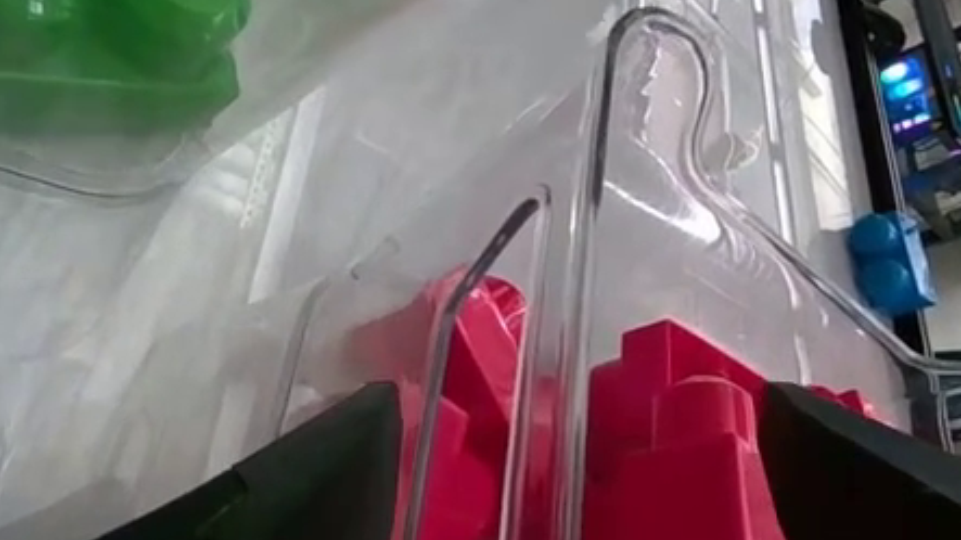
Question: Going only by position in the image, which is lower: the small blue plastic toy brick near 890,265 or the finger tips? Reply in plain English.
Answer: The finger tips are lower in the image.

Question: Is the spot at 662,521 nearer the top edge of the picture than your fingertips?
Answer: No.

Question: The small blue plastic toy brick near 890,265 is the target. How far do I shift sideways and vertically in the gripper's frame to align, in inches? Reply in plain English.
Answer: It's 9.5 inches right and 3.3 inches down in the gripper's frame.

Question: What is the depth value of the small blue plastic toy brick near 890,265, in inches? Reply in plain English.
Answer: Estimated at 18.5 inches.

